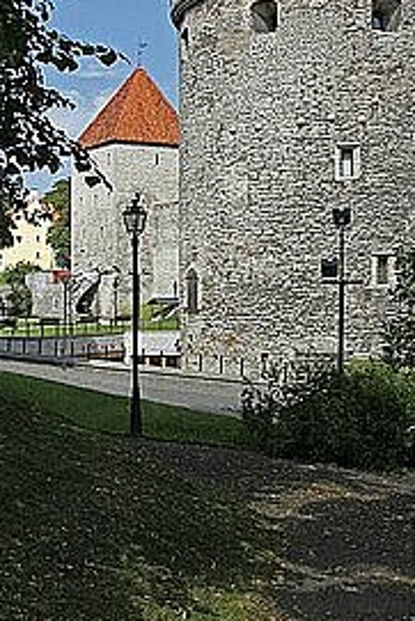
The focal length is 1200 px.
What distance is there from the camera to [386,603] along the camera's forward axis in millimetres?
8329

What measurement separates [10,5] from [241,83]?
2686 centimetres

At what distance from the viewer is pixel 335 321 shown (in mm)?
32261

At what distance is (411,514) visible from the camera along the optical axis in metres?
11.6

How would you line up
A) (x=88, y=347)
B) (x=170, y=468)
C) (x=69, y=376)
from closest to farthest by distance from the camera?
(x=170, y=468) < (x=69, y=376) < (x=88, y=347)

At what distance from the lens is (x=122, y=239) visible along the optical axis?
6389 cm

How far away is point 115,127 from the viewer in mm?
63254

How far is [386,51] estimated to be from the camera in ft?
106

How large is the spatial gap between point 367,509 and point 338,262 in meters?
20.9

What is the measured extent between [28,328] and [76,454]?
47.9 m

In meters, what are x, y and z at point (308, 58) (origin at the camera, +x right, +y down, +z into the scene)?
(2.74, -6.84, 32.30)

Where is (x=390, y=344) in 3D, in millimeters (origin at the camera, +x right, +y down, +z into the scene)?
(2885, 534, 19001)

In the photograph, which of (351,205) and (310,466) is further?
(351,205)

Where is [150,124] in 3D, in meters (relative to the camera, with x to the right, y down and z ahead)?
(-3.07, -9.96, 64.08)

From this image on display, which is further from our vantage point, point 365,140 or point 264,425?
point 365,140

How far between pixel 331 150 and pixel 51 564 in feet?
84.1

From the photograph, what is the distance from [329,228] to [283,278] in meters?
1.84

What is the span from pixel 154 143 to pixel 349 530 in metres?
54.4

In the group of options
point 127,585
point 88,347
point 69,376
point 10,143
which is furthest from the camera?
point 88,347

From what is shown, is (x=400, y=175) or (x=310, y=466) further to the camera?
(x=400, y=175)

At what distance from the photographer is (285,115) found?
107 ft

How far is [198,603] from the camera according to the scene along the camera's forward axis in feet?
25.6

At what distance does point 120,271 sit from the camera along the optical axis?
63714mm
